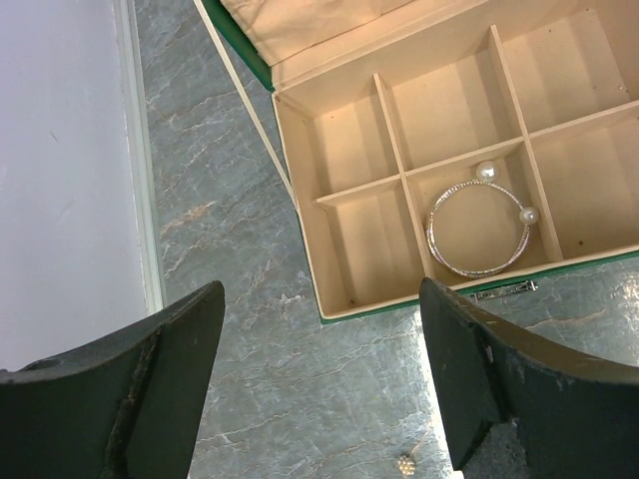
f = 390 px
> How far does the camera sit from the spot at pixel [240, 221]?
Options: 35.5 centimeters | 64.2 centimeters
35.5 centimeters
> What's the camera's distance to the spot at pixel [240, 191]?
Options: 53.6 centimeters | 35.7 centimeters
35.7 centimeters
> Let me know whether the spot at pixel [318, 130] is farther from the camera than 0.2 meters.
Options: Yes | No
Yes
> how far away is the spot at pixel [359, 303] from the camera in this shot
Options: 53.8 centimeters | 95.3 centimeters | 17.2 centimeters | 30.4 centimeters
30.4 centimeters
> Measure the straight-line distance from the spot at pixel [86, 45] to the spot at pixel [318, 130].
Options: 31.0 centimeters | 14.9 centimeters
31.0 centimeters
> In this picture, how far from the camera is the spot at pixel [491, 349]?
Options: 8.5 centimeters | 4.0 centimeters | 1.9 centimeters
8.5 centimeters
